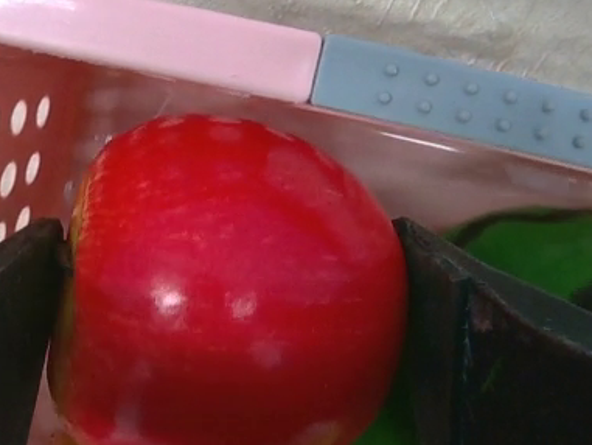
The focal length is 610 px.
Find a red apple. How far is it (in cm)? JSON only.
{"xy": [229, 299], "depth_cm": 10.2}
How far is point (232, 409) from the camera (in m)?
0.103
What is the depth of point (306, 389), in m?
0.105
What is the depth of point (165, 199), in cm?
11.0
